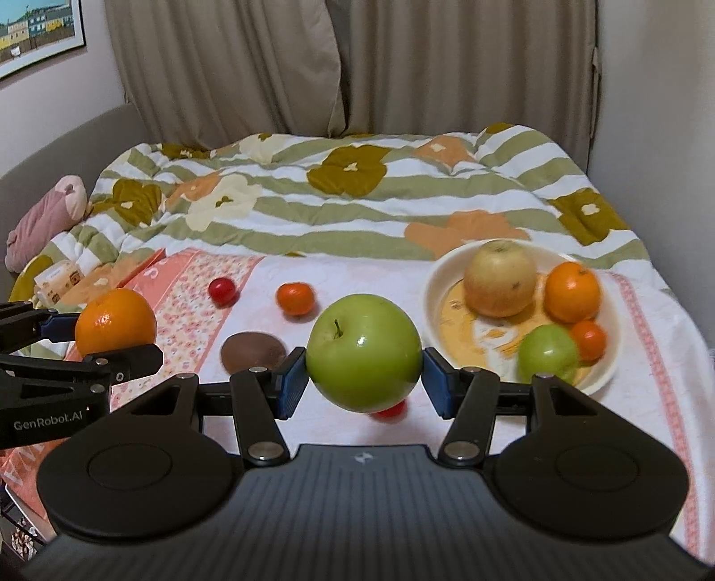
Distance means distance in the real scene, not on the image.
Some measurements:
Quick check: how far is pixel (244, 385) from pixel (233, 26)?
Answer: My estimate is 144.7 cm.
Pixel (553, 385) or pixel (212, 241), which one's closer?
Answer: The closer one is pixel (553, 385).
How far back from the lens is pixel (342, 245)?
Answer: Roughly 71.0 cm.
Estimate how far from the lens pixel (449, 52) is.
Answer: The camera is 101.7 cm from pixel (449, 52).
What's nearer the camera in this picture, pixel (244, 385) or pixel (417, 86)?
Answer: Pixel (244, 385) is the nearer one.
